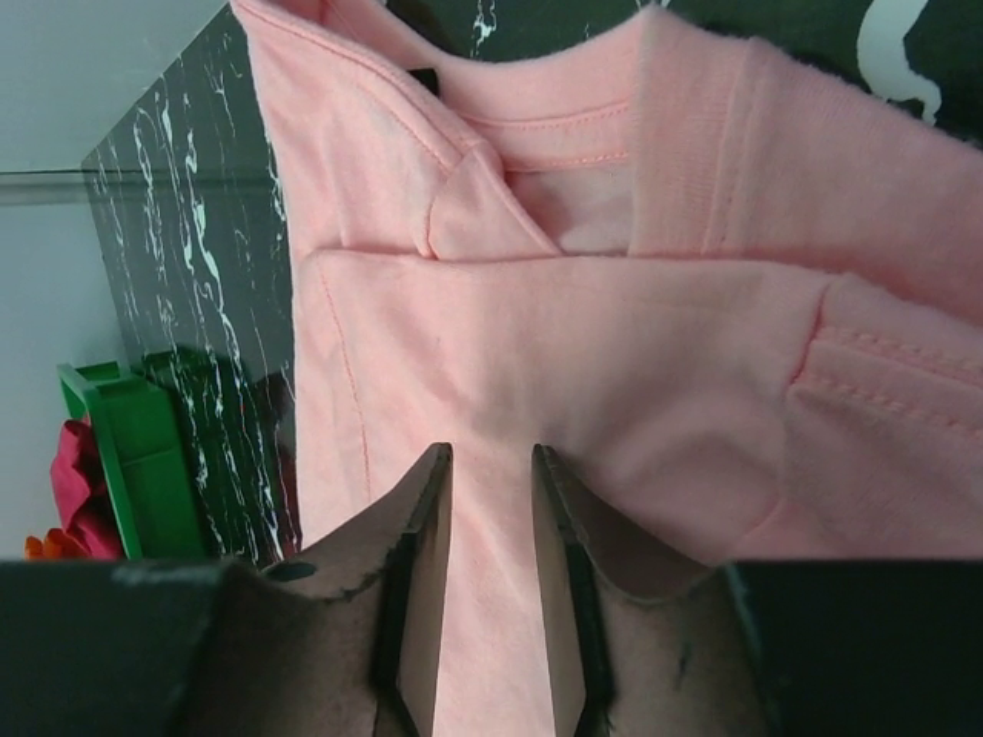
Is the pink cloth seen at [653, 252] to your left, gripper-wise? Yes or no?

no

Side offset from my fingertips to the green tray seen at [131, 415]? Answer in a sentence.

The side-to-side move that centers the gripper on the green tray seen at [131, 415] is 295mm left.

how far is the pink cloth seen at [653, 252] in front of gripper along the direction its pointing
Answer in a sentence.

In the gripper's forward direction, the gap from the tips to the pink cloth seen at [653, 252] measures 6mm.

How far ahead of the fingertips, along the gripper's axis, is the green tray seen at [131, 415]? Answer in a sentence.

Along the tool axis, the green tray seen at [131, 415] sits beyond the tool tip by 207mm.

